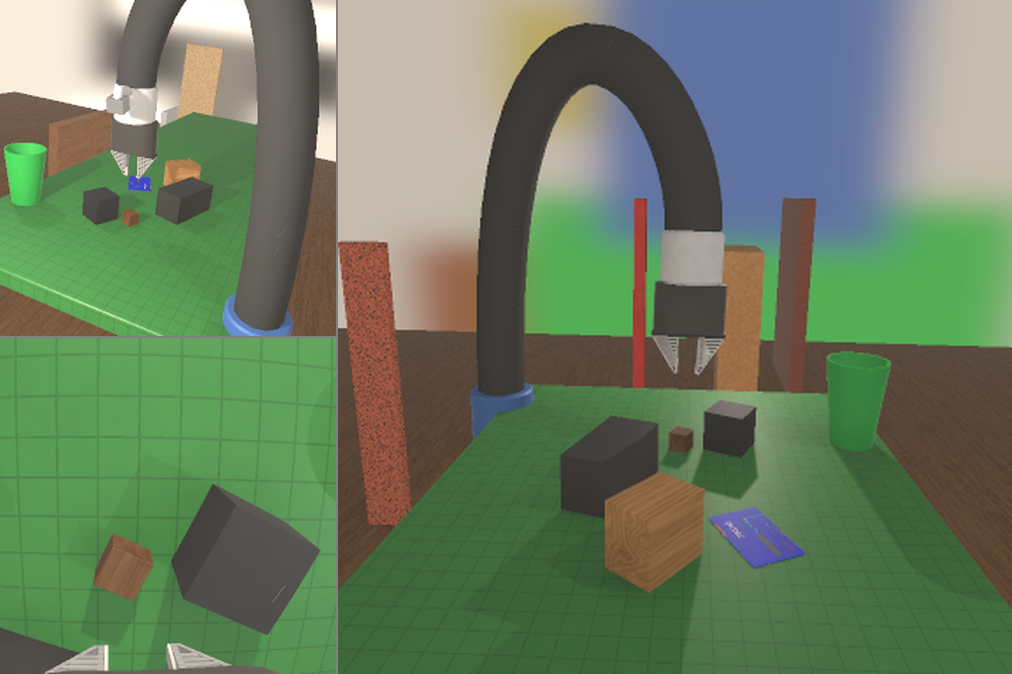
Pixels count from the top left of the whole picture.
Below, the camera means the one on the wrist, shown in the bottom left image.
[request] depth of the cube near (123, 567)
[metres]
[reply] 0.220 m.
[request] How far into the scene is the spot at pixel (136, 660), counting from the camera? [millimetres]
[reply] 260 mm.
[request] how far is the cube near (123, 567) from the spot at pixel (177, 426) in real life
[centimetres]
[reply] 7.9 cm.
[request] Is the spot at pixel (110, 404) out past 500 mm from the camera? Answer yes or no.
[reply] No.
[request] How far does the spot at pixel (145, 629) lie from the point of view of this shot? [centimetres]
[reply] 25.6 cm.
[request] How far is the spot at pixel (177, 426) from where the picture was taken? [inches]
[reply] 9.0 in.
